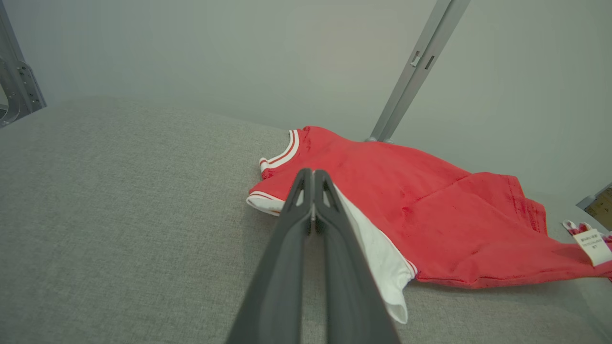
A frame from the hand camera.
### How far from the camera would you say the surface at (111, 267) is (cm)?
Approximately 15.5 centimeters.

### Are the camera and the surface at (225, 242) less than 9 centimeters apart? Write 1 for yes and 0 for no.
0

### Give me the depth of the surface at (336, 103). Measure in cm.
Approximately 60.9 centimeters.

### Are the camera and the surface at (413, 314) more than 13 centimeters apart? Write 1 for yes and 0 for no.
1

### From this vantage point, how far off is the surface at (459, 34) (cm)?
Approximately 49.8 centimeters.

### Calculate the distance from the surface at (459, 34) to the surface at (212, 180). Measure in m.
Approximately 0.593 meters.

